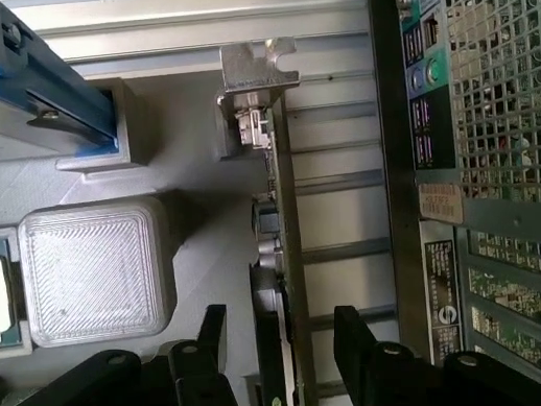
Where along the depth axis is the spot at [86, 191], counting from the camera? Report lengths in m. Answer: around 0.212 metres
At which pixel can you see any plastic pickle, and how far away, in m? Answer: plastic pickle not visible
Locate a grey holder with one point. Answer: [197, 239]
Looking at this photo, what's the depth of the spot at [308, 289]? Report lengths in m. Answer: around 0.237 metres
